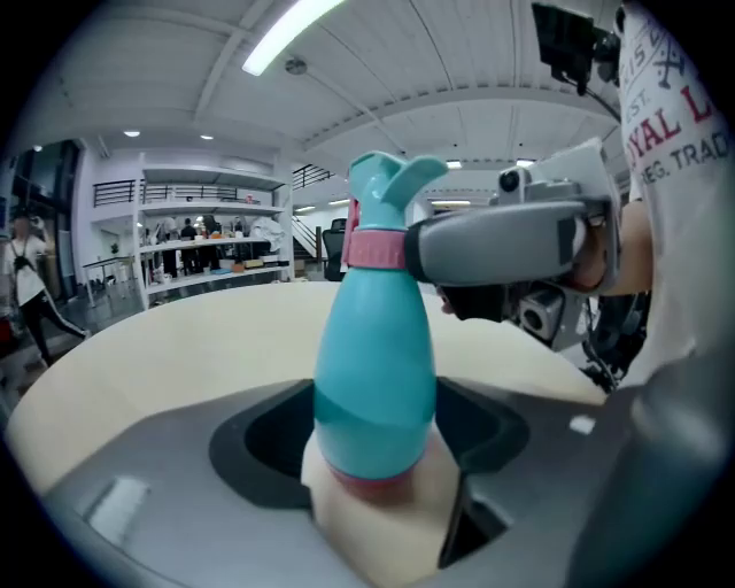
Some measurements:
1. Of the spot at <224, 207> and the spot at <311, 148>, is the latter farther from the camera? (yes/no)
yes
2. Taking depth into account, what's the distance between the spot at <224, 207> and the spot at <467, 178> (m)? A rough figure will do.
5.0 m
3. Less than 1 m from the camera: is that where the spot at <260, 215> is? (yes/no)
no
4. Who is nearer to the camera, the spot at <285, 155> or the spot at <467, 178>?
the spot at <285, 155>
5. Quick one: depth of the spot at <343, 270> (m)? A rough figure will do.
2.1 m
